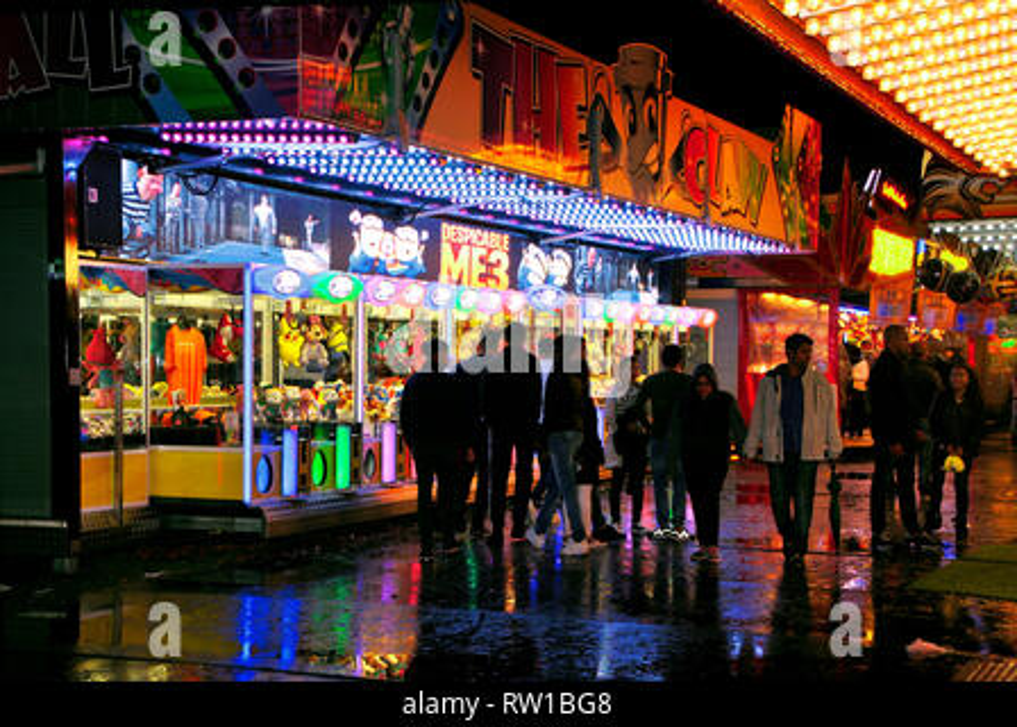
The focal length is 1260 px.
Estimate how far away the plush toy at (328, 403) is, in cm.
1377.3
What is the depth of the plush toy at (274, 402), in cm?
1296.9
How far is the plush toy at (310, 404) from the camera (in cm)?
1342.2
